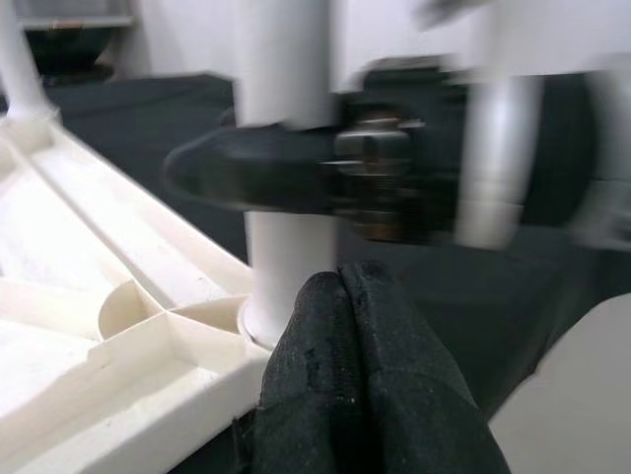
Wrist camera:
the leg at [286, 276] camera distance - 15 cm
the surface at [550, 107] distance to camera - 11 cm
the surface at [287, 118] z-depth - 12 cm
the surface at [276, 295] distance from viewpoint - 16 cm
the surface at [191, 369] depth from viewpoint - 18 cm
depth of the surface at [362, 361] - 6 cm
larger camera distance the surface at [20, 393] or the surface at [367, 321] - The surface at [20, 393]
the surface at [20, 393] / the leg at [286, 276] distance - 13 cm
